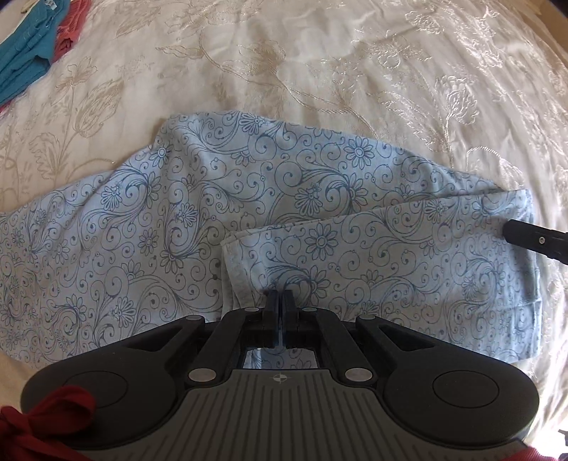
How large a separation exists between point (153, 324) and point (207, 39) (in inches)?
9.38

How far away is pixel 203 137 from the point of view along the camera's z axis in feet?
0.529

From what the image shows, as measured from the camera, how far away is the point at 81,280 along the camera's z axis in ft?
0.477

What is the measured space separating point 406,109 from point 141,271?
0.759ft

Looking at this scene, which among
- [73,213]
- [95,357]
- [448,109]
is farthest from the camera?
[448,109]

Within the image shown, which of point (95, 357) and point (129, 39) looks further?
point (129, 39)

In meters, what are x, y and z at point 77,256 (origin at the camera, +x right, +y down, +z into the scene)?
(-0.143, 0.013, 0.146)

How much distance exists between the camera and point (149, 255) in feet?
0.506

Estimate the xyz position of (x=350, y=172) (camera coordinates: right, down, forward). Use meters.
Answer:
(0.045, -0.042, 0.162)

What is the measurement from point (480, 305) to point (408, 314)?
0.067m

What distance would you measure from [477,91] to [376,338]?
10.94 inches

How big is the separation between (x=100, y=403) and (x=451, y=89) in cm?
31.1

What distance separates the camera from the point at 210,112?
0.538ft

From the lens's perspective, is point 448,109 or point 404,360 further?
point 448,109

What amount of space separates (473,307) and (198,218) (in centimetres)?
20.1

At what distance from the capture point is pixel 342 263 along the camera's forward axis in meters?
0.154

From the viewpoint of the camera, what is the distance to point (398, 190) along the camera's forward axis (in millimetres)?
164

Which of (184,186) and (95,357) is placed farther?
(184,186)

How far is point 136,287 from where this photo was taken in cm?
14.9

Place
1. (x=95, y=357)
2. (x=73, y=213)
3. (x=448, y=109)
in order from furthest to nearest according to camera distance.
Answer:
(x=448, y=109)
(x=73, y=213)
(x=95, y=357)

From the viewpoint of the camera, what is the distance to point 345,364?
6.4 cm

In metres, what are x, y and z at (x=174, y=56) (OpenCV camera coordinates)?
(-0.093, -0.161, 0.180)

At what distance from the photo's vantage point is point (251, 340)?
0.097 m
